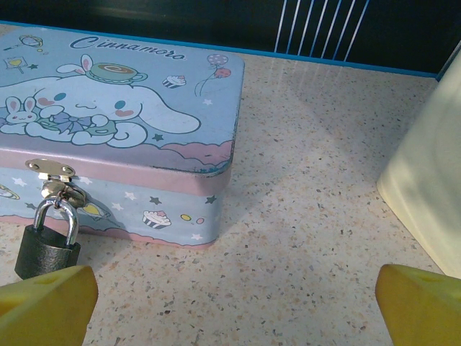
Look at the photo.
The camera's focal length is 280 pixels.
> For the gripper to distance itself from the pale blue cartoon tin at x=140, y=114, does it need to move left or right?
Right.
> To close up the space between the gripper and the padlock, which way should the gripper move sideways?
Left.
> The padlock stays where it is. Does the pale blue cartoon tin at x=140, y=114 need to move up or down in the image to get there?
Down.
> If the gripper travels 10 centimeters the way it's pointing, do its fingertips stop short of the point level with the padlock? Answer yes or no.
No.
